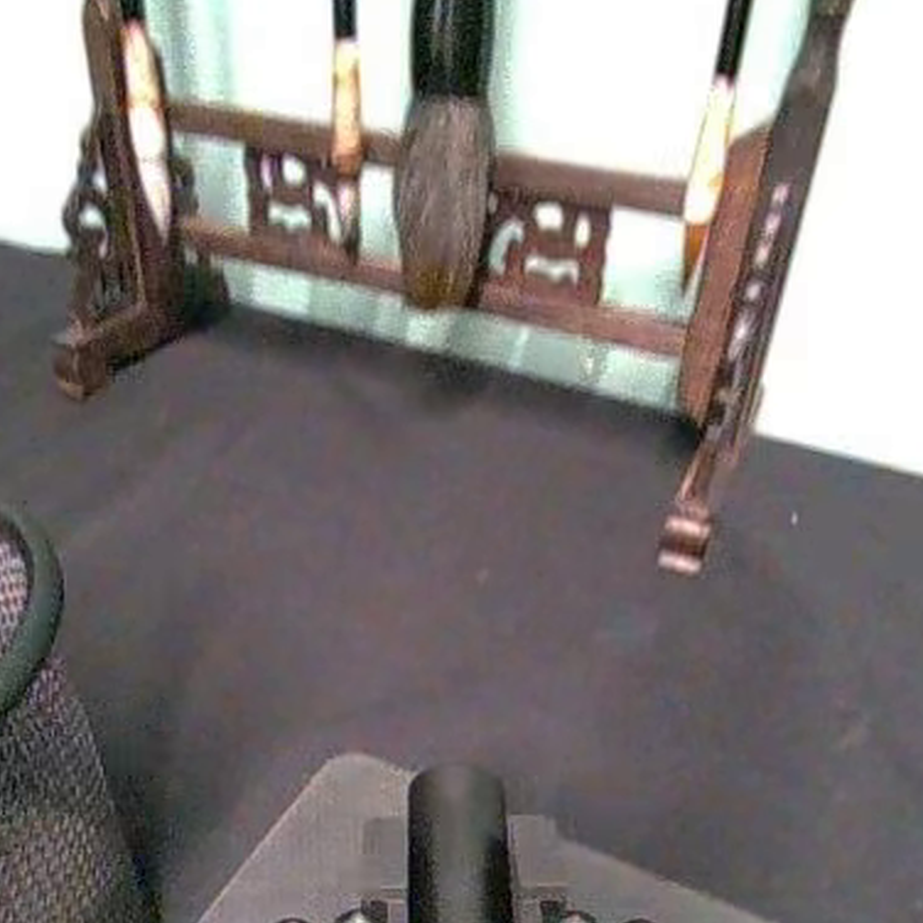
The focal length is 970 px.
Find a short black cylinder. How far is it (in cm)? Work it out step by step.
Location: (455, 884)
Opposite edges: (408, 904), (511, 904)
Span in pixels = 511 − 408 = 103 px
Actual span ≈ 1.5 cm
Distance = focal length × actual span ÷ span in pixels = 970 × 1.5 ÷ 103 = 14.1 cm
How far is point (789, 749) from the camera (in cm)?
24.7
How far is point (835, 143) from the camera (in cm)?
30.9
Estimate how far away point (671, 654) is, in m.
0.276
